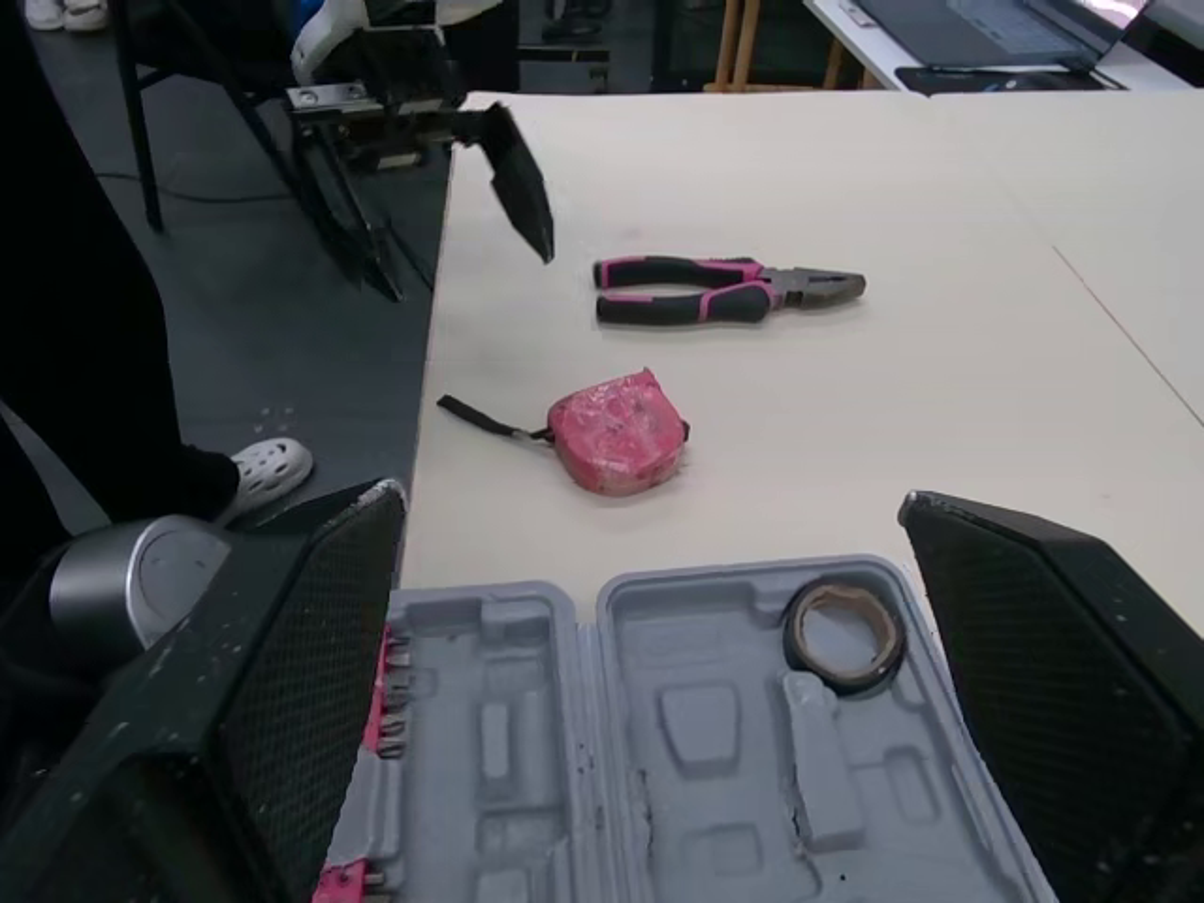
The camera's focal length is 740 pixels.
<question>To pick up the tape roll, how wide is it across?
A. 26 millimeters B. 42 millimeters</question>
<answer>B. 42 millimeters</answer>
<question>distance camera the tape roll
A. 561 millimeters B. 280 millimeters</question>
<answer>B. 280 millimeters</answer>
